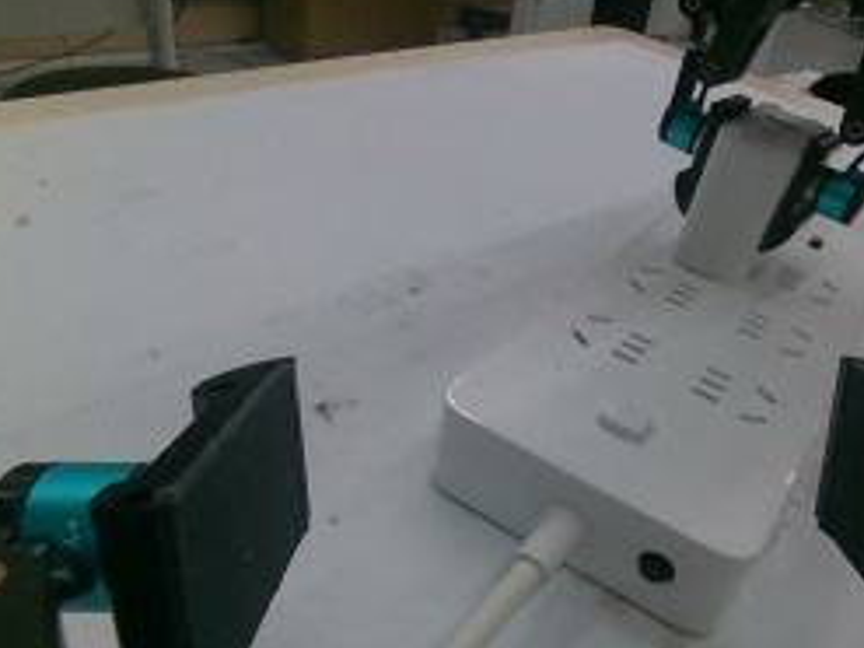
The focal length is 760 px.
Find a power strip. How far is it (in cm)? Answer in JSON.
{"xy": [641, 411], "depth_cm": 19.8}
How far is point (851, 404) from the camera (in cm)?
10.2
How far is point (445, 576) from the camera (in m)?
0.188
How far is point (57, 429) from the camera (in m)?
0.206
